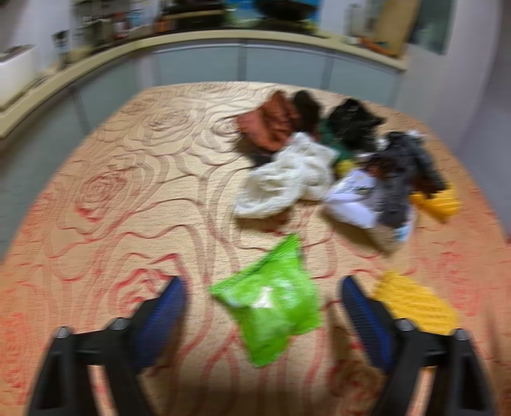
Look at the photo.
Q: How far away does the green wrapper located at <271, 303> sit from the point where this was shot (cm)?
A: Roughly 10.5 cm
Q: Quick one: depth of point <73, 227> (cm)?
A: Roughly 15.2 cm
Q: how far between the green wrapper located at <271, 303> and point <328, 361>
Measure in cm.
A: Roughly 5.2 cm
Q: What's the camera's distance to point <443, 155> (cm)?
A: Roughly 29.4 cm
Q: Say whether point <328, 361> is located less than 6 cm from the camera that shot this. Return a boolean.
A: False
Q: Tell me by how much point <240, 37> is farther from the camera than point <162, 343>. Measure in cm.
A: Roughly 60.7 cm
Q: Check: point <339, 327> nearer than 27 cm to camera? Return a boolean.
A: True
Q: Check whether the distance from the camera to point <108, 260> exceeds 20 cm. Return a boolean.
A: False
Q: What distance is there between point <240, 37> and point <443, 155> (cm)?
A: Roughly 79.7 cm
